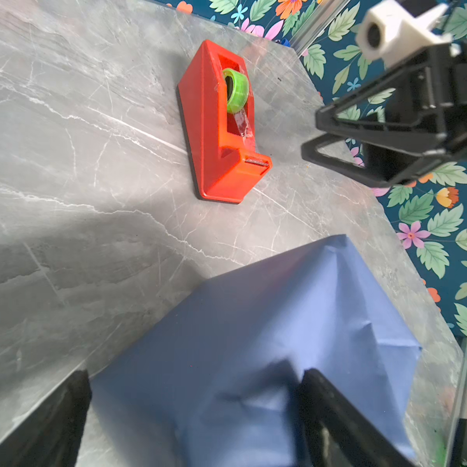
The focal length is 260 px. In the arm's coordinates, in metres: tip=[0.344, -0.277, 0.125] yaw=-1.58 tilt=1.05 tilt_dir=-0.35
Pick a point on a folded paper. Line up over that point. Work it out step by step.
Folded paper: pixel (262, 343)
Where the gripper would land: (194, 386)
Error right in the picture ≈ 0.018 m
Error up in the picture ≈ 0.012 m
Picture right, in the arm's axes = (cos(yaw), sin(yaw)) = (cos(-1.58), sin(-1.58)) = (-0.009, -1.000)
Picture up, in the arm's axes = (-sin(yaw), cos(yaw)) = (1.000, -0.009)
Move = error right × picture right + error up × picture up = 0.018 × (-0.009, -1.000) + 0.012 × (1.000, -0.009) = (0.012, -0.018) m
Target = tip + move = (0.344, -0.277) + (0.012, -0.018) = (0.356, -0.295) m
Length of the move = √(0.012² + (-0.018)²) = 0.022 m
Lined up before the move (within 0.02 m)? 0.022 ≥ 0.02, so no
